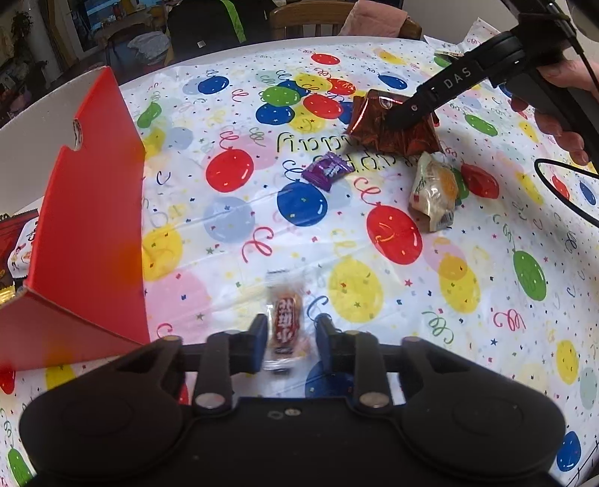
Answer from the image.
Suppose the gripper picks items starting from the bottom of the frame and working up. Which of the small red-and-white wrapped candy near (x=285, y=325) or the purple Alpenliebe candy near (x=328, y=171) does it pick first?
the small red-and-white wrapped candy
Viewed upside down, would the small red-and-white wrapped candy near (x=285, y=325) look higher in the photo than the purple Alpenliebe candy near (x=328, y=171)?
yes
